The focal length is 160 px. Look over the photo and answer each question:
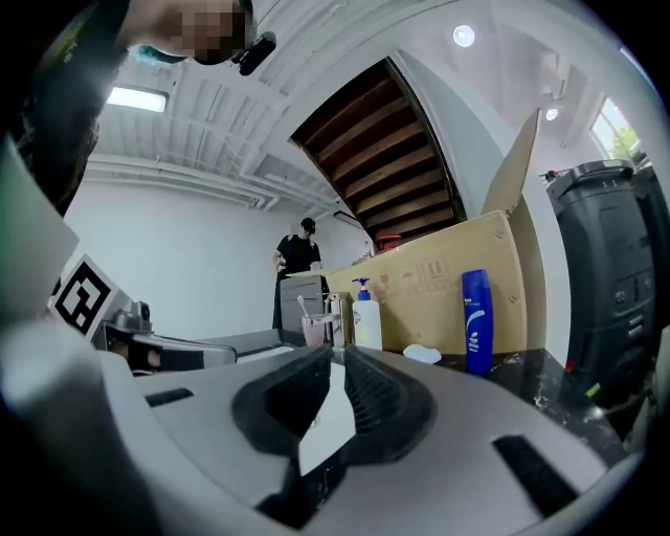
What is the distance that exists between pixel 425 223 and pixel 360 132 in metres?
1.452

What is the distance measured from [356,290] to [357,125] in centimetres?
183.8

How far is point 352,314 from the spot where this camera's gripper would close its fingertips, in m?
0.381

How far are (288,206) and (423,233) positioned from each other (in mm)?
2561

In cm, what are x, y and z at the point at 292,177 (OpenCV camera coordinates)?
(-73.3, -147.3, 235.2)

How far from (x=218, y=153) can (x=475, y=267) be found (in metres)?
2.791

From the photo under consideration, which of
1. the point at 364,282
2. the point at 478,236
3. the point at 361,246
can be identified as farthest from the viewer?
the point at 361,246

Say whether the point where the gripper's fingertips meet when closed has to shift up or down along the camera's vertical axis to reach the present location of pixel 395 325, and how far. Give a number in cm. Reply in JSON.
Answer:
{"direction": "down", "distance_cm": 9.6}

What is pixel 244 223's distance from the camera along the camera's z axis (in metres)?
2.335

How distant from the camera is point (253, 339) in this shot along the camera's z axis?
0.612m

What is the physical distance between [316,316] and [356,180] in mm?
2008

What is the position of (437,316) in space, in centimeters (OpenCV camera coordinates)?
(21.8, 10.9, 30.4)

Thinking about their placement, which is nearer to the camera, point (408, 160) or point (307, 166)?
point (408, 160)

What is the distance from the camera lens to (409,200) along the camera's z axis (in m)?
1.937

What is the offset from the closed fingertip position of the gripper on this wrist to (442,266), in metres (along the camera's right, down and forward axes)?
(0.222, -0.054, 0.184)

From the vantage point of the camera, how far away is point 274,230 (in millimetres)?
2726

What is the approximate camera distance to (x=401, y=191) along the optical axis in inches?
69.73

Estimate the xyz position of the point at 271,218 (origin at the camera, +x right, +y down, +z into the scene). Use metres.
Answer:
(-1.207, -0.898, 2.726)

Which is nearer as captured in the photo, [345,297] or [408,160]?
[345,297]

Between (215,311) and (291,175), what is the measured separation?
2339mm

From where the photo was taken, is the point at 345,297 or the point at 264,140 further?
the point at 264,140

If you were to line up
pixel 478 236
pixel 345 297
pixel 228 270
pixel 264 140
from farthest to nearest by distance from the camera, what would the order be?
pixel 228 270 → pixel 264 140 → pixel 345 297 → pixel 478 236

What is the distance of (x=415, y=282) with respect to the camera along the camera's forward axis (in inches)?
13.08

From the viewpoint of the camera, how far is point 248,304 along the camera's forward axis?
2163 mm

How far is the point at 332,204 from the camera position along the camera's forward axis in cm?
307.4

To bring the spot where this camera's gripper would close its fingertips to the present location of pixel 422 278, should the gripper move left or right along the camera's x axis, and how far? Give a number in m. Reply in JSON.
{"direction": "right", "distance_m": 0.193}

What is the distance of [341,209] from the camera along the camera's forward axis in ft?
10.729
